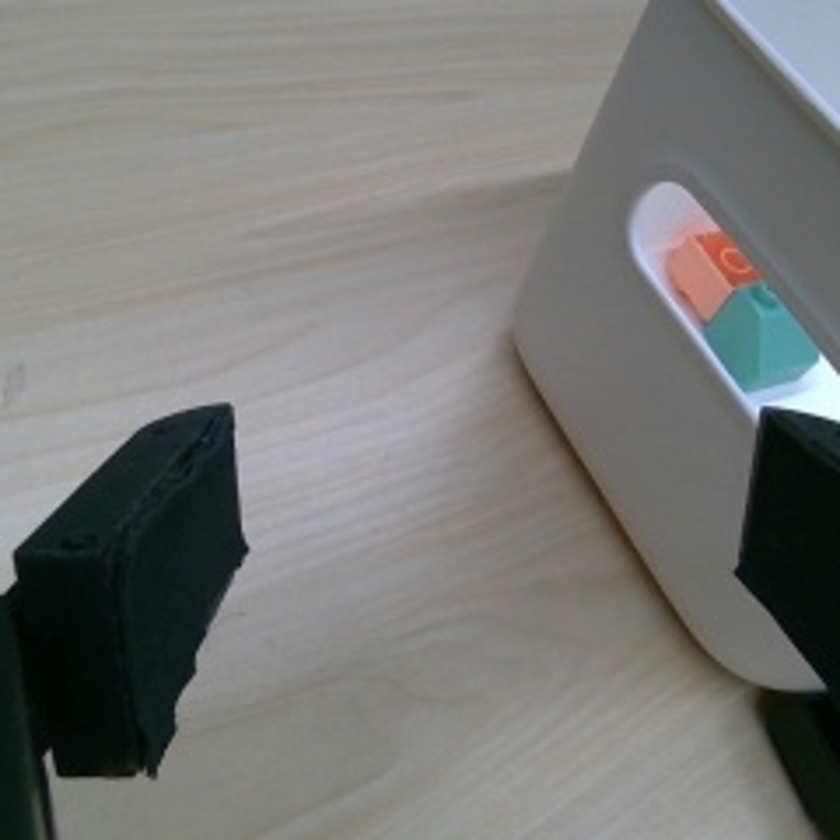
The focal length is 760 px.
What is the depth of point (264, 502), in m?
0.236
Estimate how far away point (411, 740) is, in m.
0.209
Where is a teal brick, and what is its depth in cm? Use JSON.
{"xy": [757, 341], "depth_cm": 28.8}
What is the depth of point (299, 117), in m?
0.335
